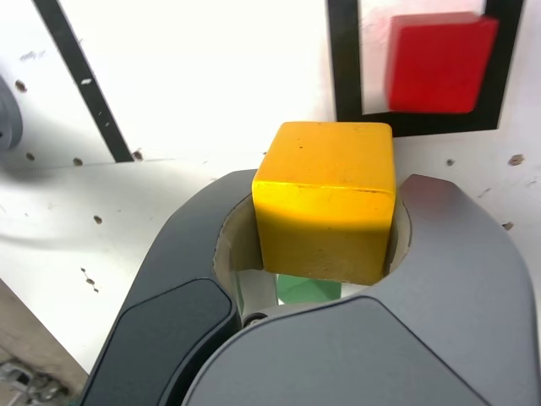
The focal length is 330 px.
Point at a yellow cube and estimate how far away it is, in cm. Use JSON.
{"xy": [325, 199], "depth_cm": 9.1}
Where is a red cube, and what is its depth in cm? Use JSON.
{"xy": [439, 63], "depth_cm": 15.2}
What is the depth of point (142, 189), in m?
0.296
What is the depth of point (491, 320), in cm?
5.7
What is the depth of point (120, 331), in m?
0.067
